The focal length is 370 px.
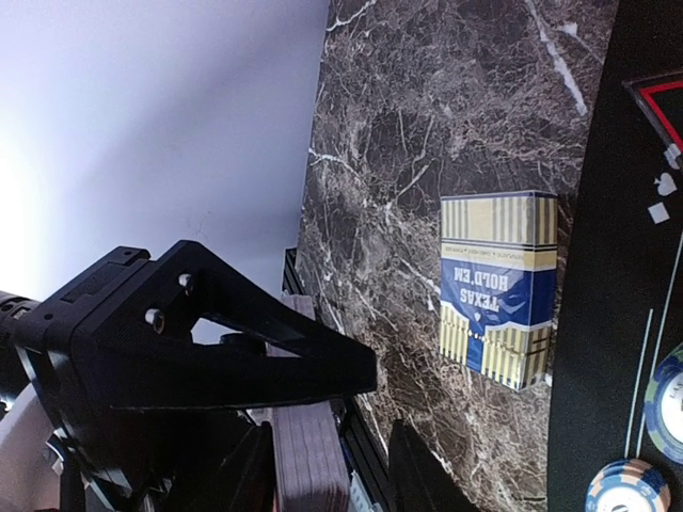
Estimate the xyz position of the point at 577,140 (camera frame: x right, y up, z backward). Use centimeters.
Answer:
(10.6, 5.0, -12.8)

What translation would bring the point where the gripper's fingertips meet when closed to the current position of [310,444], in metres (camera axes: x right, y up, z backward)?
(-0.006, 0.007, 0.014)

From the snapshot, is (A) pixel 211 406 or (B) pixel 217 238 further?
(B) pixel 217 238

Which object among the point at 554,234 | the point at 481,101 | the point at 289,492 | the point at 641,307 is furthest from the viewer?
the point at 481,101

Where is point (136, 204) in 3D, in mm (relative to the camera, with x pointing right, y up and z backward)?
(-287, 77, -481)

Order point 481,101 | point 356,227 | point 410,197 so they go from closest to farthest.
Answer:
point 481,101 → point 410,197 → point 356,227

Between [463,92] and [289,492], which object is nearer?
[289,492]

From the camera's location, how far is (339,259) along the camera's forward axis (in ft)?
1.293

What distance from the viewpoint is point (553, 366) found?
14.5 cm

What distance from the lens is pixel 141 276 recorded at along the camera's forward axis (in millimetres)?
98

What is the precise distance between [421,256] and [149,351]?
0.676 ft

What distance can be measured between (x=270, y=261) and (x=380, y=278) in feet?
1.113

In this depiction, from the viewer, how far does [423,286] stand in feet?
0.821

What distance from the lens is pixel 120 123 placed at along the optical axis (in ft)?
1.356

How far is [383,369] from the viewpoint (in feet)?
1.021

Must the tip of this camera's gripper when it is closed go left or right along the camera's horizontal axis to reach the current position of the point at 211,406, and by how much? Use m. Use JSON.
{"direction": "left", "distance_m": 0.031}

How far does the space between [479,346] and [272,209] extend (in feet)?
1.448

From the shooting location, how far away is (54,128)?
37.8 cm

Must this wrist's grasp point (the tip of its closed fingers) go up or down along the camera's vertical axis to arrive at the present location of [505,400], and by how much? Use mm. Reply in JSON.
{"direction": "down", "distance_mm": 27}

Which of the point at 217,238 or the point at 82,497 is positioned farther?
the point at 217,238

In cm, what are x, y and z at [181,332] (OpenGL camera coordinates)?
(-4.6, -2.3, -10.4)

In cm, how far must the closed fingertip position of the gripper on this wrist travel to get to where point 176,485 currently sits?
8.1

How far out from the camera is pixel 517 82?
155 millimetres

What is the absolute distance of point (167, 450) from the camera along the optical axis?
0.125 metres

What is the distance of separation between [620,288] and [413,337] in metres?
0.168

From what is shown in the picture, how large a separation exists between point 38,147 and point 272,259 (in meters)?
0.418

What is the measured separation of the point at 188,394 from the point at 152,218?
0.490 meters
